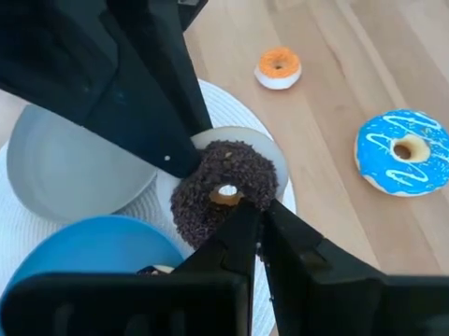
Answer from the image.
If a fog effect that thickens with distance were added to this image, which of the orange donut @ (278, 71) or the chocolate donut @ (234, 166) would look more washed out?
the orange donut
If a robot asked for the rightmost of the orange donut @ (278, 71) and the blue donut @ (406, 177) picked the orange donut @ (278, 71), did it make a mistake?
yes
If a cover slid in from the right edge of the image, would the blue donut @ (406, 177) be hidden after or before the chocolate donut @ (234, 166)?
before
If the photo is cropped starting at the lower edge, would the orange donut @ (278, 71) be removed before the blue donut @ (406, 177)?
no
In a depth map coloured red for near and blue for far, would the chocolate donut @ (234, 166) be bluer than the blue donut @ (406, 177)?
no
